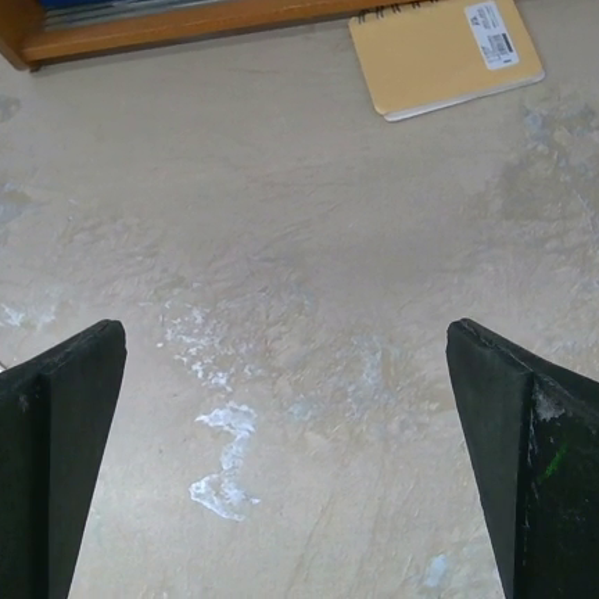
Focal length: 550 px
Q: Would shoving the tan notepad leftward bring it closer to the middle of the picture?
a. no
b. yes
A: b
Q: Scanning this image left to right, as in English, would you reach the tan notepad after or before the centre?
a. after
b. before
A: a
